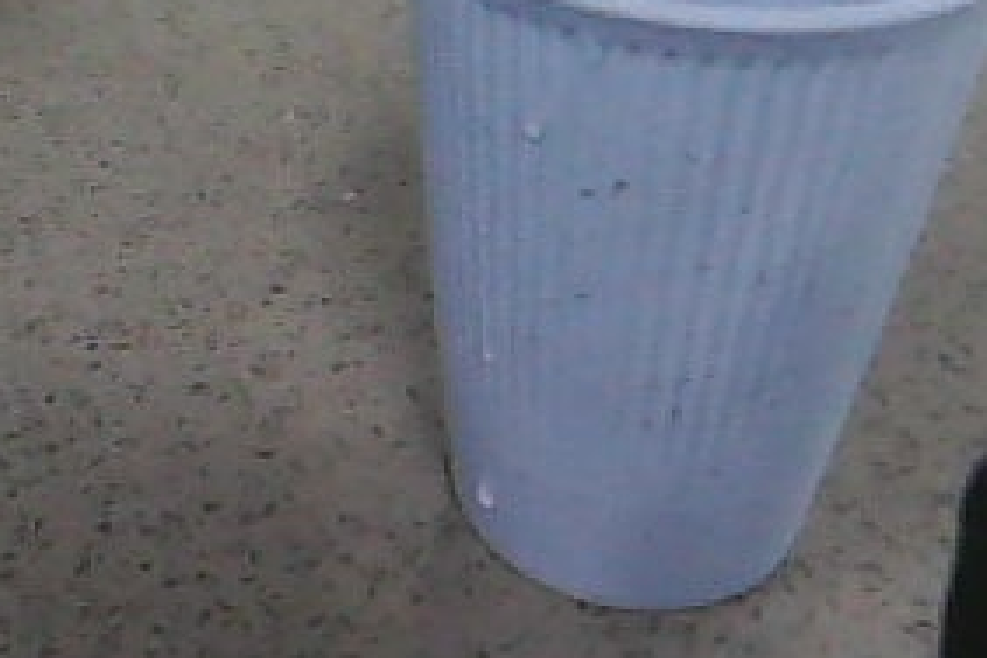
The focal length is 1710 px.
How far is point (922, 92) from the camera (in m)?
0.198
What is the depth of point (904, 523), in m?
0.272
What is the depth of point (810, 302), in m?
0.213
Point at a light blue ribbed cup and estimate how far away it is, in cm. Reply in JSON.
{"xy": [736, 120], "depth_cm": 19.3}
